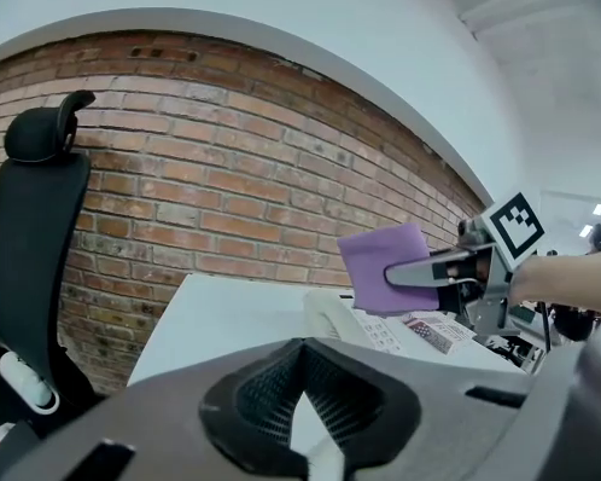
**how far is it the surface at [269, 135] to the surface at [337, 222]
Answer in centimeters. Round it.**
I'd say 35 cm.

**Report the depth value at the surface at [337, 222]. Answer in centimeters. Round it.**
That's 61 cm.

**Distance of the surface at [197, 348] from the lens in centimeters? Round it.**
It's roughly 22 cm from the lens.

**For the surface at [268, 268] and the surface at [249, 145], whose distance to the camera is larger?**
The surface at [268, 268] lies farther out.

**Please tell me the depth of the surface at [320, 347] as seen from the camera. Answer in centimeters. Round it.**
It's 9 cm away.

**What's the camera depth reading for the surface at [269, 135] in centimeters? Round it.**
The depth is 49 cm.

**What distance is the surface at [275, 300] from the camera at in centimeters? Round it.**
It's 45 cm away.

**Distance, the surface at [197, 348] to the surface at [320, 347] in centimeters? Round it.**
That's roughly 24 cm.

